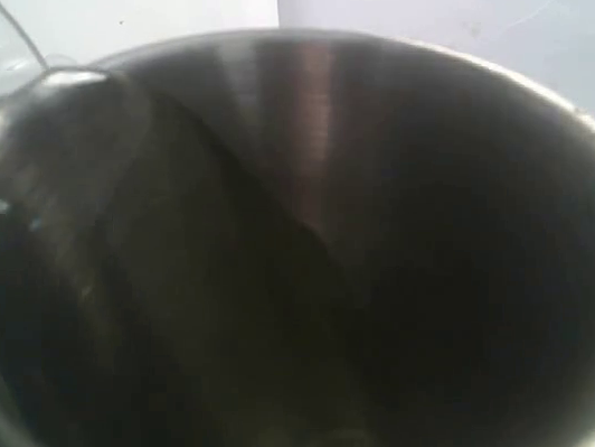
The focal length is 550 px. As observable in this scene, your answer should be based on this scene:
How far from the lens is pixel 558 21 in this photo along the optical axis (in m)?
0.537

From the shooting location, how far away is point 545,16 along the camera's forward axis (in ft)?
1.793

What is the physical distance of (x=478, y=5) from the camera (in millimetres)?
590

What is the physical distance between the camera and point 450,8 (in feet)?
1.995

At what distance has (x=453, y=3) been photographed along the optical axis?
60.6 cm

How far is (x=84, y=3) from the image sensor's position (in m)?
0.390

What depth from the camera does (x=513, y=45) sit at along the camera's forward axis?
55.9 centimetres

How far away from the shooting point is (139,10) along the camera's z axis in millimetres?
448

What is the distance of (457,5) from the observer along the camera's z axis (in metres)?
0.603
